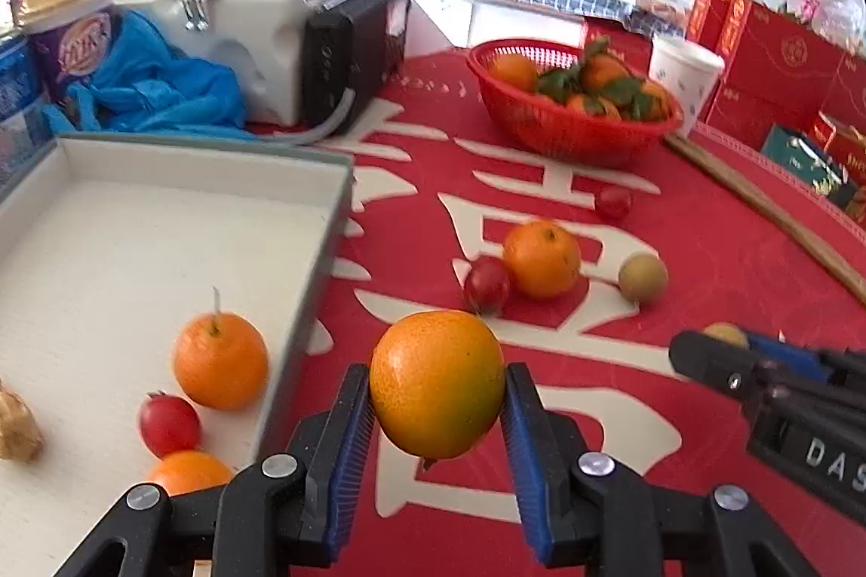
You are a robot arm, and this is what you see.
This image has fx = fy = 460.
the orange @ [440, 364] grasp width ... 31 mm
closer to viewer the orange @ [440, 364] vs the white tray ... the orange
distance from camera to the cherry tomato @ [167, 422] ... 129 mm
